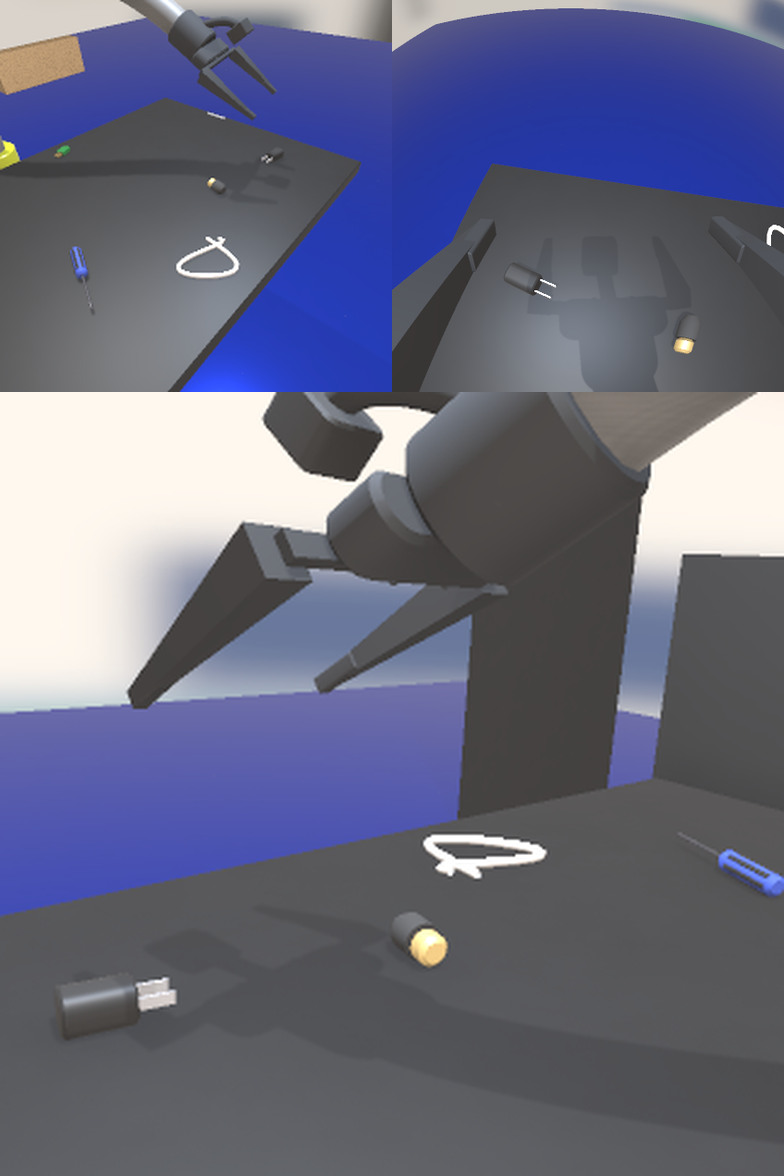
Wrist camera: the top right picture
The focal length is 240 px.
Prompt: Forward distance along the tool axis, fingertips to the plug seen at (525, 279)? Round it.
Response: ~8 centimetres

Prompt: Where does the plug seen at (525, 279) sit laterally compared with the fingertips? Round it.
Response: 6 centimetres left

